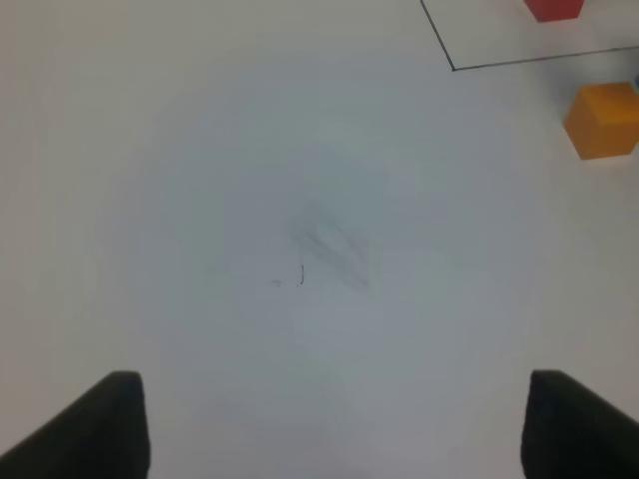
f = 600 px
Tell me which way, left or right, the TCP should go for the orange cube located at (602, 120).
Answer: My answer: right.
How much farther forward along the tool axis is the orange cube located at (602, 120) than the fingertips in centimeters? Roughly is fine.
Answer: That'd be 34 cm.
